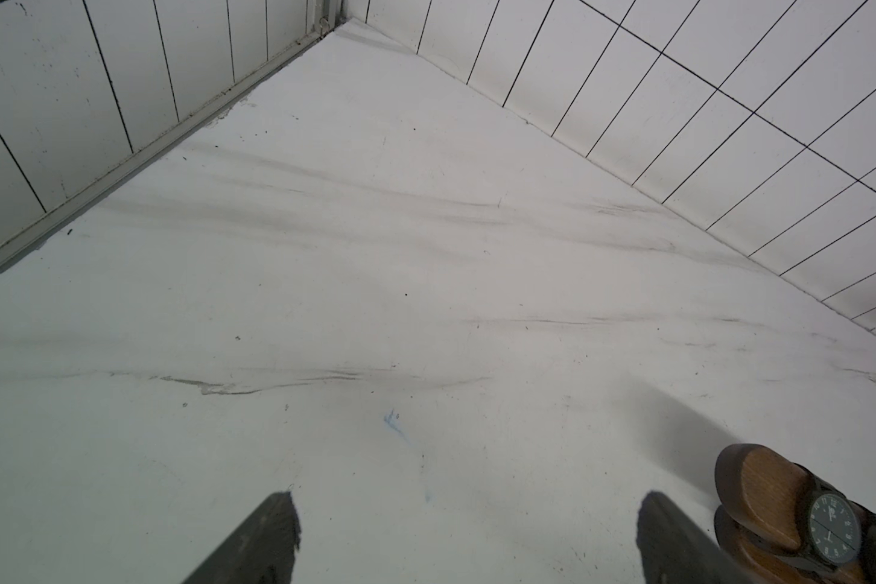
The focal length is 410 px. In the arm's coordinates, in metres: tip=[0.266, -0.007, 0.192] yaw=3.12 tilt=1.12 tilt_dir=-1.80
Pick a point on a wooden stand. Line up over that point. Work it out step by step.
Wooden stand: pixel (758, 513)
Where the gripper would land: (337, 551)
Error right in the picture ≈ 0.239 m
Error up in the picture ≈ 0.019 m
Picture right, in the arm's axes = (cos(yaw), sin(yaw)) = (cos(3.12), sin(3.12)) = (-1.000, 0.022)
Picture up, in the arm's axes = (-sin(yaw), cos(yaw)) = (-0.022, -1.000)
Move = error right · picture right + error up · picture up = 0.239 · (-1.000, 0.022) + 0.019 · (-0.022, -1.000) = (-0.239, -0.014) m
New position = tip + move = (0.266, -0.007) + (-0.239, -0.014) = (0.027, -0.021) m
Length of the move = √((-0.239)² + (-0.014)²) = 0.239 m
Lined up to begin with (within 0.02 m)? 0.239 ≥ 0.02, so no
